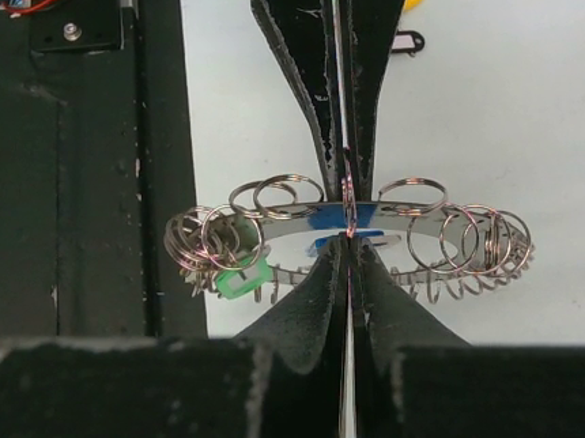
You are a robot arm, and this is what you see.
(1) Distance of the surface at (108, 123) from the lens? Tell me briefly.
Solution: 43.7 centimetres, roughly.
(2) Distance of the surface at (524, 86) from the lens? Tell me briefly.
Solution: 45.3 centimetres, roughly.
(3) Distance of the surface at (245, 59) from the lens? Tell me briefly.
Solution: 45.9 centimetres, roughly.
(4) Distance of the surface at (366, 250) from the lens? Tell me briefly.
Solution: 12.9 centimetres, roughly.
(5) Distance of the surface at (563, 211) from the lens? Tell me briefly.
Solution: 42.2 centimetres, roughly.
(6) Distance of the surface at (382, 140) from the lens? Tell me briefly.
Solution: 43.9 centimetres, roughly.
